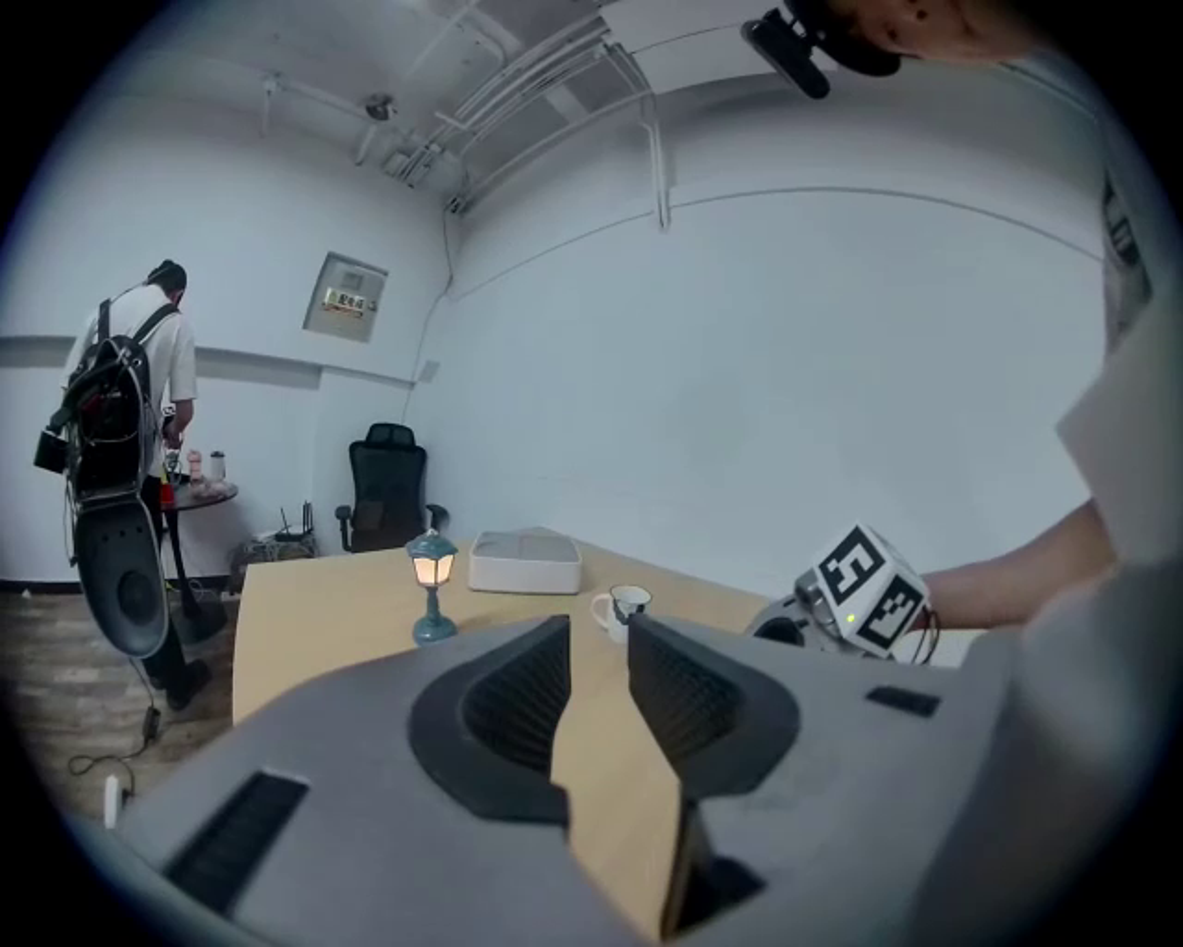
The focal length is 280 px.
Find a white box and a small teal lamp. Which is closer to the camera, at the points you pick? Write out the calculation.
White box: pixel (524, 561), depth ≈ 59.6 cm
Small teal lamp: pixel (433, 557), depth ≈ 36.8 cm
Depths: 36.8 < 59.6
Answer: small teal lamp
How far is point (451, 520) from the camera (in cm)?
164.3
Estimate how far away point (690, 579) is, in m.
0.800
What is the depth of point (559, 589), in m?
0.619
